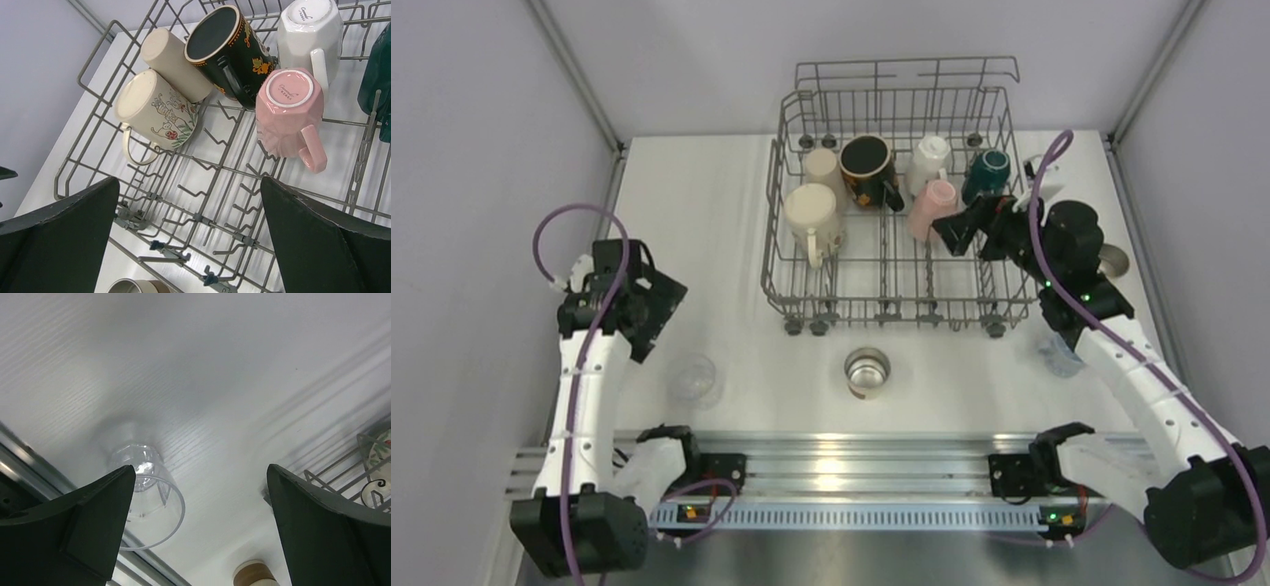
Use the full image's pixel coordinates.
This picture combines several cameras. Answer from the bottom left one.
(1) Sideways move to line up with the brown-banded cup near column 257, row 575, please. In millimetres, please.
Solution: right: 94 millimetres
